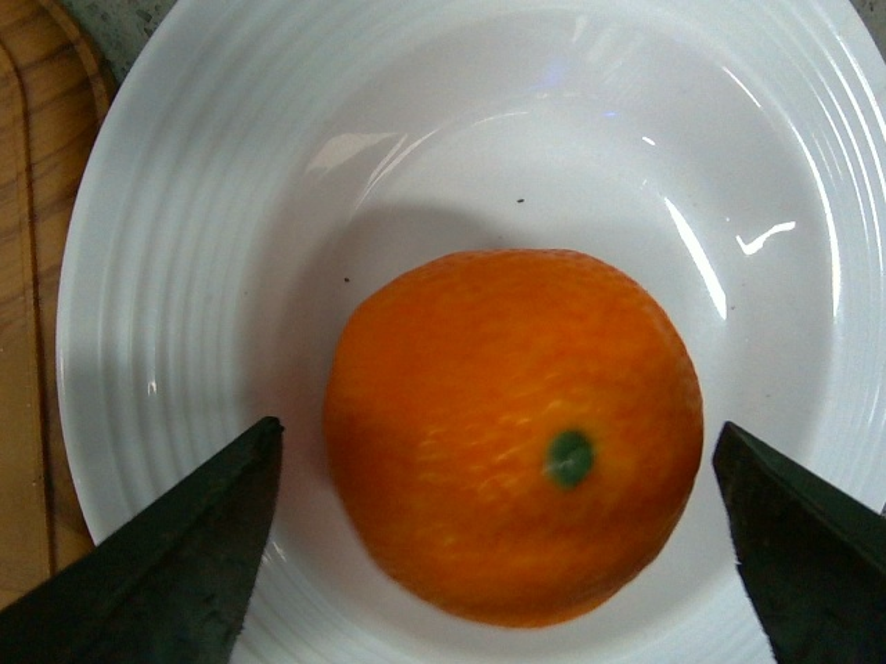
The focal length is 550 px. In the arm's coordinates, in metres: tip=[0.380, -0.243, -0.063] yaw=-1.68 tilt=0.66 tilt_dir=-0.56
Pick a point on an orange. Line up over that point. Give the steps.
Orange: pixel (512, 411)
Spot straight below the gripper: (498, 440)
Error right in the image ≈ -0.007 m, after correcting for the viewing angle (in raw pixels, the point is right of the landing spot)
Error up in the image ≈ 0.006 m
Image right, in the arm's axes = (cos(yaw), sin(yaw)) = (cos(-1.68), sin(-1.68)) = (-0.109, -0.994)
Image up, in the arm's axes = (-sin(yaw), cos(yaw)) = (0.994, -0.109)
Move = error right × image right + error up × image up = -0.007 × (-0.109, -0.994) + 0.006 × (0.994, -0.109) = (0.007, 0.006) m
New position = tip + move = (0.380, -0.243) + (0.007, 0.006) = (0.387, -0.237) m
Distance to move = √(0.007² + 0.006²) = 0.009 m
Lined up to begin with (within 0.02 m)? 0.009 < 0.02, so yes
